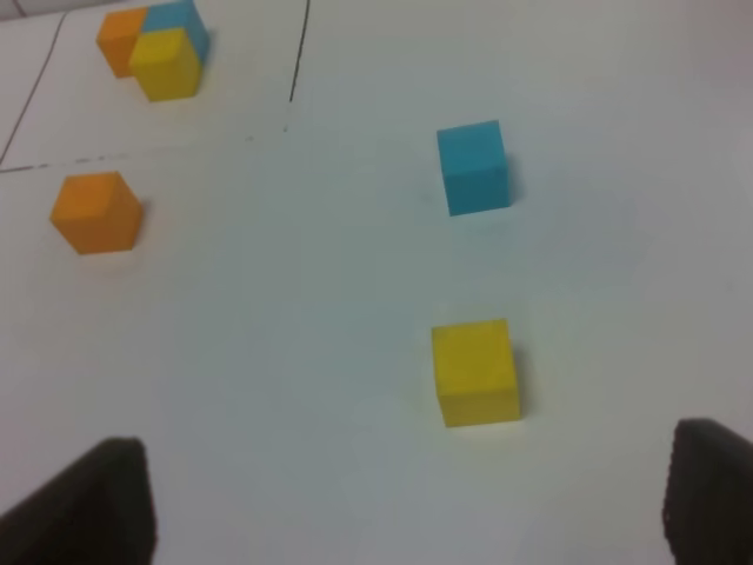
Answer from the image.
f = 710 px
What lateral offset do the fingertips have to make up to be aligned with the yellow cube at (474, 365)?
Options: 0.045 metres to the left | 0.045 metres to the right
0.045 metres to the right
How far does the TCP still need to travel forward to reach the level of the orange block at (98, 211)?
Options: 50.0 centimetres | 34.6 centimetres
34.6 centimetres
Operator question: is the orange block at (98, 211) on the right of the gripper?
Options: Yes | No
No
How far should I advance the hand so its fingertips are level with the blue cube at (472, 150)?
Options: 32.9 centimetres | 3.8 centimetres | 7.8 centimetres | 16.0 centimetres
32.9 centimetres
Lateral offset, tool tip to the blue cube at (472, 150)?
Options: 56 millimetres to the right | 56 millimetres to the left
56 millimetres to the right
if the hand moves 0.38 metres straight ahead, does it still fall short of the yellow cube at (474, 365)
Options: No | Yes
No
